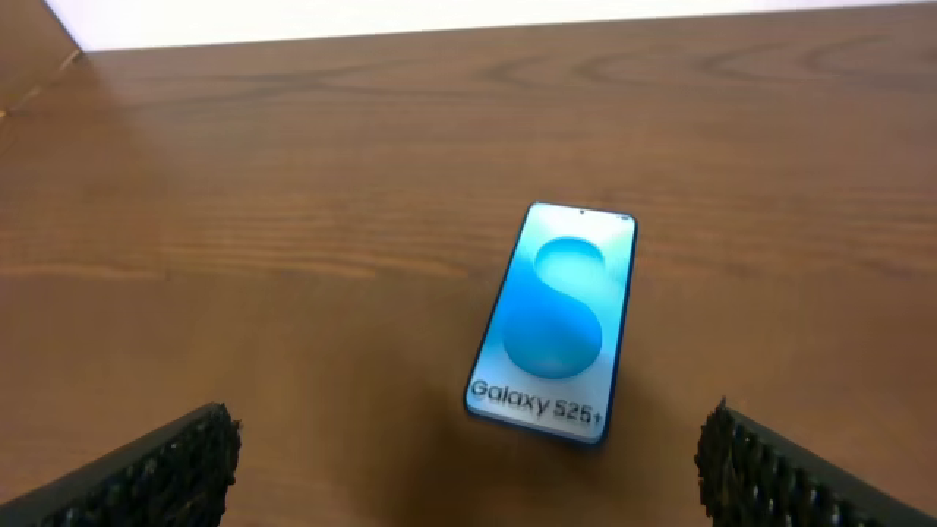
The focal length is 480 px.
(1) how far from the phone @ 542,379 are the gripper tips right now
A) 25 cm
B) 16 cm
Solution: B)
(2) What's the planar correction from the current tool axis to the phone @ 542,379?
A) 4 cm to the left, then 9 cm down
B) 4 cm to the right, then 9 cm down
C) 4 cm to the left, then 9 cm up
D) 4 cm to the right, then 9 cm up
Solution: B)
